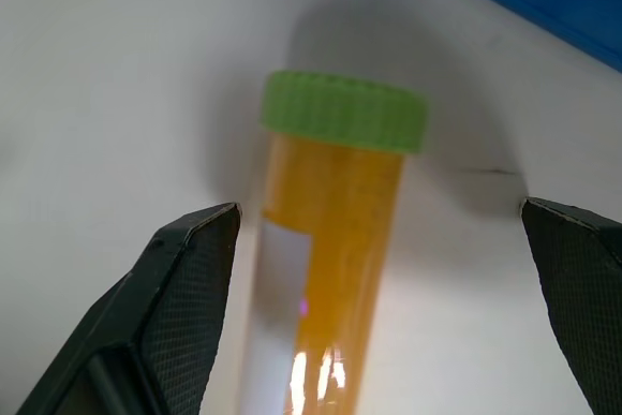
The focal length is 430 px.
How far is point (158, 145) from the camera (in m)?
0.107
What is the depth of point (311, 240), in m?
0.081
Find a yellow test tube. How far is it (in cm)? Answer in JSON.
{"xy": [344, 134], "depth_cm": 7.5}
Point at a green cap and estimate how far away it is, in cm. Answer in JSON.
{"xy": [329, 108], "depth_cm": 7.5}
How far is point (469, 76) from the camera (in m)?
0.099
